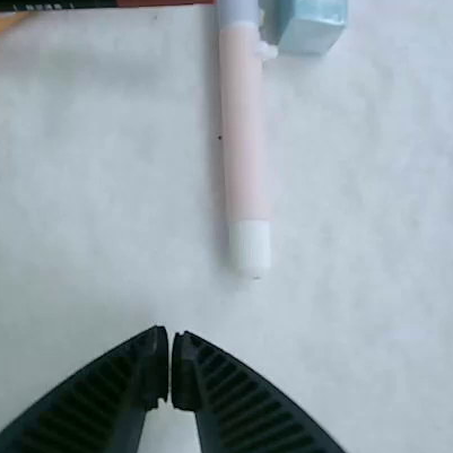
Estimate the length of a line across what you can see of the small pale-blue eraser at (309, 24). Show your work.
Physical size ≈ 2.0 cm
Endpoints: (278, 24), (346, 24)
Apparent size = 346 - 278 = 68 px
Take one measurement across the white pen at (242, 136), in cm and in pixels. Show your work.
Physical size ≈ 1.3 cm
Endpoints: (222, 137), (264, 135)
Apparent size = √((264 - 222)² + (137 - 135)²) = 42 px
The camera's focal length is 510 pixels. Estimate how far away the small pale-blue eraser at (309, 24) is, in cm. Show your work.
Distance from the camera = focal length · physical size / apparent size = 510 · 2.0 / 68 = 15.0 cm
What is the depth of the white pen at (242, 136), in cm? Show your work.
Distance from the camera = focal length · physical size / apparent size = 510 · 1.3 / 42 = 15.8 cm
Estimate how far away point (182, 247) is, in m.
0.15
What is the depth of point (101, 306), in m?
0.15
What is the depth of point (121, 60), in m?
0.16
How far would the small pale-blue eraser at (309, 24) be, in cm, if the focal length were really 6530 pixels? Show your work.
Distance from the camera = focal length · physical size / apparent size = 6530 · 2.0 / 68 = 192.1 cm
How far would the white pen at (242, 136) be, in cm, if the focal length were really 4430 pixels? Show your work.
Distance from the camera = focal length · physical size / apparent size = 4430 · 1.3 / 42 = 137.1 cm
